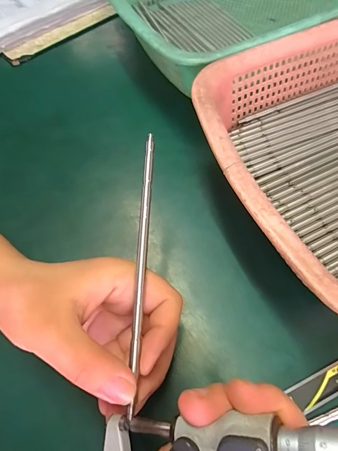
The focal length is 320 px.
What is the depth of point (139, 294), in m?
0.187
